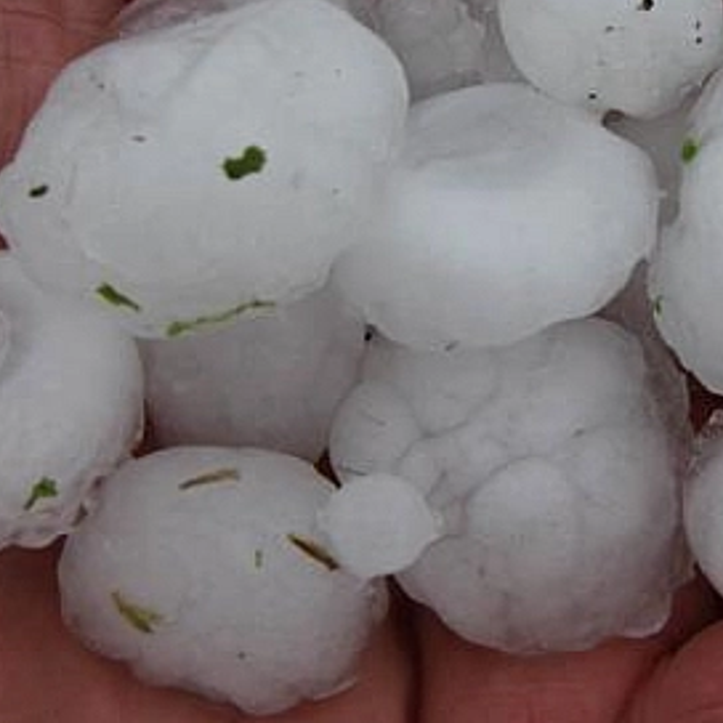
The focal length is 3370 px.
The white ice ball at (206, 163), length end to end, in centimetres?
about 3.7cm
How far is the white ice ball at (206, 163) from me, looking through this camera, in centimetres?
about 28.9cm
